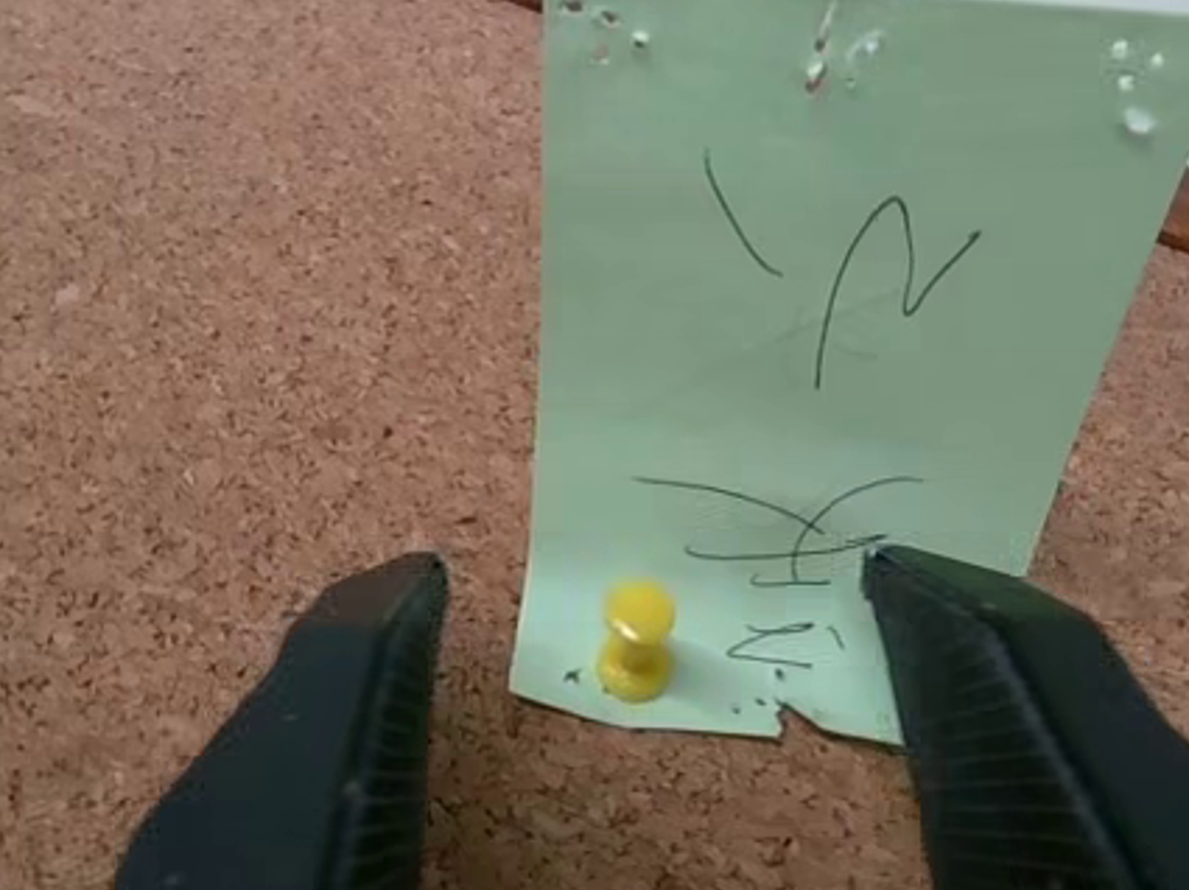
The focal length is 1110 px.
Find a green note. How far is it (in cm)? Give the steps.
Location: (851, 222)
Edges: (540, 342), (1096, 381)
Apparent size = √((1096 − 540)² + (381 − 342)²) = 557 px
Real size ≈ 5.3 cm
Depth = focal length × real size ÷ apparent size = 1110 × 5.3 ÷ 557 = 10.6 cm
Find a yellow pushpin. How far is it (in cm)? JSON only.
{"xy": [639, 611], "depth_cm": 10.4}
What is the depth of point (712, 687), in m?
0.11
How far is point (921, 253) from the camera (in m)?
0.10
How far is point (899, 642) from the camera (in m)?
0.11
